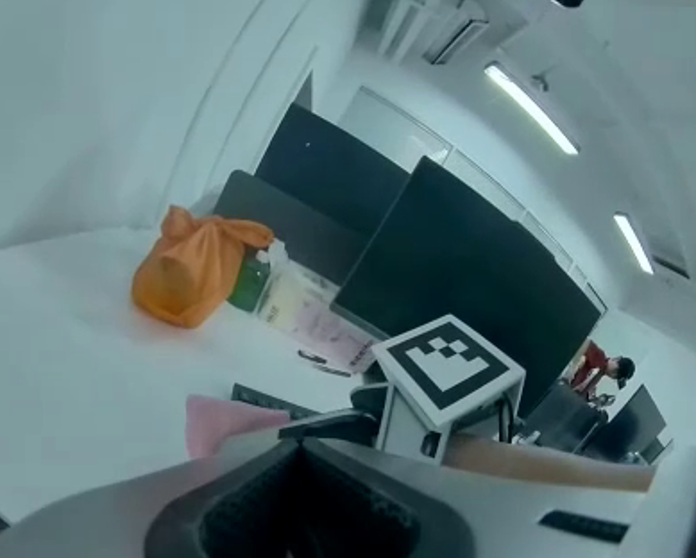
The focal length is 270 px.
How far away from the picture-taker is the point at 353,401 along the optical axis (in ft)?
0.461

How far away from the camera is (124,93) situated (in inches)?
15.09

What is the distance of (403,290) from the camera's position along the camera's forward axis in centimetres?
50.0

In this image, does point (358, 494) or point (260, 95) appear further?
point (260, 95)

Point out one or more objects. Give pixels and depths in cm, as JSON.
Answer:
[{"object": "pink cloth", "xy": [228, 424], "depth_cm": 16.2}]

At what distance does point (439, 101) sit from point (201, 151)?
2.873 meters

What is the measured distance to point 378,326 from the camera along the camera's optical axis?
510 mm

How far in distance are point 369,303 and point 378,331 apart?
0.195 ft

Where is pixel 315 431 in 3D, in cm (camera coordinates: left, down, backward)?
(1.6, 8.5, -13.5)

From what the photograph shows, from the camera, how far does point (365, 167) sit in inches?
26.97

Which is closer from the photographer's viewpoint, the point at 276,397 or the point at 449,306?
the point at 276,397

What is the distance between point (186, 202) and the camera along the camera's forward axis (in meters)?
0.917

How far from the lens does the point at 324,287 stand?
569 mm

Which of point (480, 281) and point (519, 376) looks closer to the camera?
point (519, 376)

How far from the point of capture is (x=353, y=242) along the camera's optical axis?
0.617 metres

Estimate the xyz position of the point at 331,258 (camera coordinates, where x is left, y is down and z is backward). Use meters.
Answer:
(0.036, -0.047, -0.618)

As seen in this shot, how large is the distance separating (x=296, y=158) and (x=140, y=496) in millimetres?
718

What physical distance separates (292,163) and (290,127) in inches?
3.60
